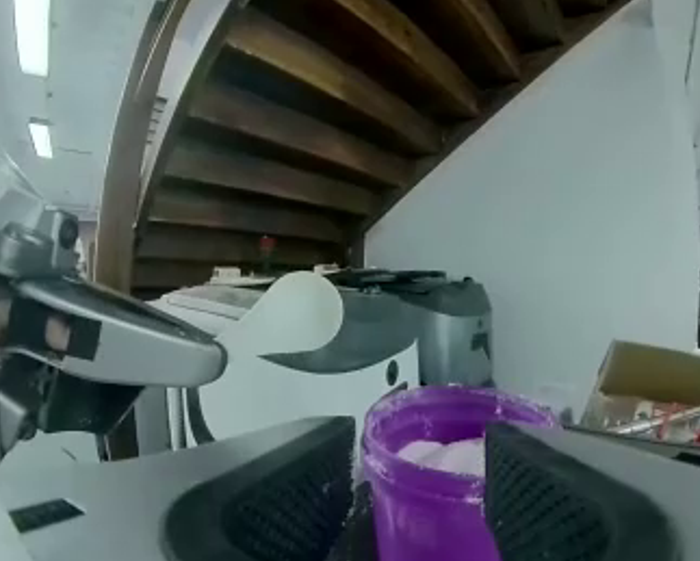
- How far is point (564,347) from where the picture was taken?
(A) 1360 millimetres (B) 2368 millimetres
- (A)
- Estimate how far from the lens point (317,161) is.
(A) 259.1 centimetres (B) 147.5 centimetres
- (B)
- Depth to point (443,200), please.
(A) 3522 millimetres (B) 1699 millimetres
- (B)
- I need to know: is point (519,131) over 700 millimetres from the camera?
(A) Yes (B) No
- (A)
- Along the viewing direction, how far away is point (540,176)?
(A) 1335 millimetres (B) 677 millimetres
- (A)
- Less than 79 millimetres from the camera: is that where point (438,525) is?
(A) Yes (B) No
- (B)
